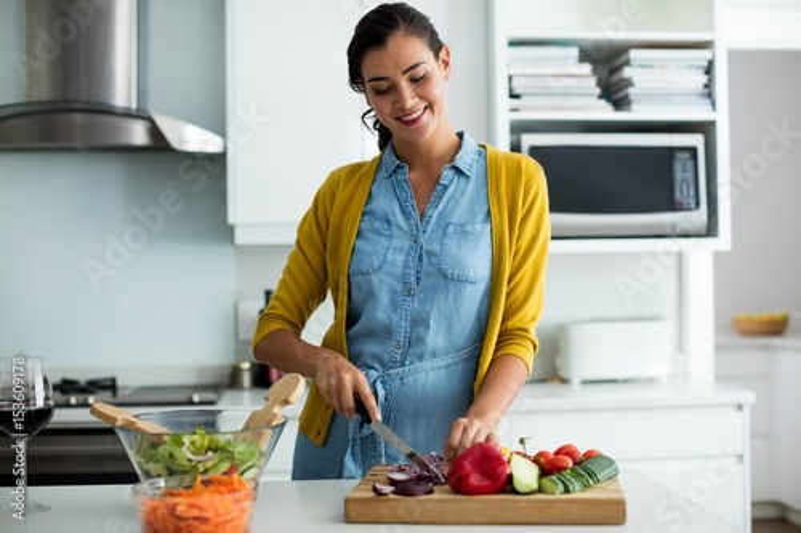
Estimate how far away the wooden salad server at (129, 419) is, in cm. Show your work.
Opposite edges: (90, 407), (168, 433)
Physical size ~ 11.0 cm
Apparent size = sqrt((168 - 90)**2 + (433 - 407)**2) = 82 px
Focal length ~ 1020 px
Depth = focal length * physical size / apparent size = 1020 * 11.0 / 82 = 136.8 cm
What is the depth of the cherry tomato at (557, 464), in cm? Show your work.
Opposite edges: (540, 469), (571, 458)
Physical size ~ 4.5 cm
Apparent size = sqrt((571 - 540)**2 + (469 - 458)**2) = 33 px
Depth = focal length * physical size / apparent size = 1020 * 4.5 / 33 = 139.1 cm
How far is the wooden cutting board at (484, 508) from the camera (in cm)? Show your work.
Opposite edges: (347, 494), (626, 499)
Physical size ~ 36.6 cm
Apparent size = sqrt((626 - 347)**2 + (499 - 494)**2) = 279 px
Depth = focal length * physical size / apparent size = 1020 * 36.6 / 279 = 133.8 cm
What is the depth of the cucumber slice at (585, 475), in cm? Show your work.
Opposite edges: (578, 465), (590, 488)
Physical size ~ 3.5 cm
Apparent size = sqrt((590 - 578)**2 + (488 - 465)**2) = 26 px
Depth = focal length * physical size / apparent size = 1020 * 3.5 / 26 = 137.3 cm
